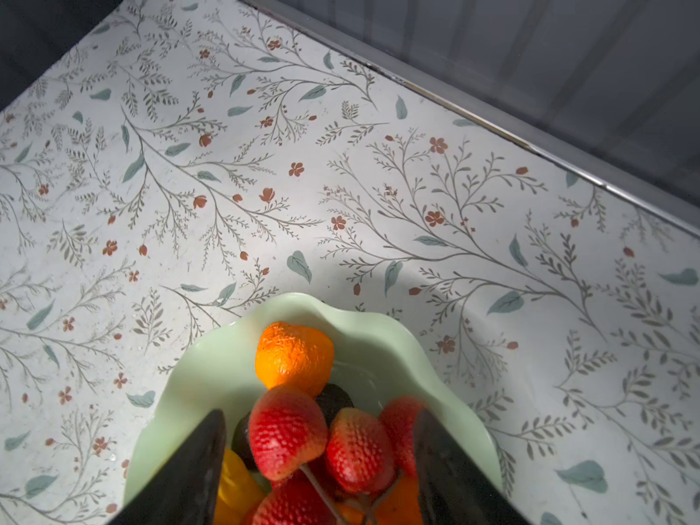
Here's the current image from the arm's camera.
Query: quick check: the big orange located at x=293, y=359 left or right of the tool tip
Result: left
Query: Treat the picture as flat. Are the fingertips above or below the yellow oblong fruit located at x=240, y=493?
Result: above
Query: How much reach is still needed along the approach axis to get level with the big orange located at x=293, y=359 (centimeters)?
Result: 7 cm
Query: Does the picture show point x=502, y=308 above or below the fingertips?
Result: above
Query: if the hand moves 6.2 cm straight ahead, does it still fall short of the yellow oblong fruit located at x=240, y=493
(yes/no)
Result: no
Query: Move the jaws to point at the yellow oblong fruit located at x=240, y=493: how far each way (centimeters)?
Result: left: 5 cm, down: 12 cm
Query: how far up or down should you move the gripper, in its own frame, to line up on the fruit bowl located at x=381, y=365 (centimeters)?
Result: down: 7 cm
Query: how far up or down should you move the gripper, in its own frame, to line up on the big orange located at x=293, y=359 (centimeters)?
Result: down: 5 cm
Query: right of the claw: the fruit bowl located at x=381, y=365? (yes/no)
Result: yes
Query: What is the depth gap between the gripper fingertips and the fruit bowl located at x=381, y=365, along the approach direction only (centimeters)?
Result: 9 cm
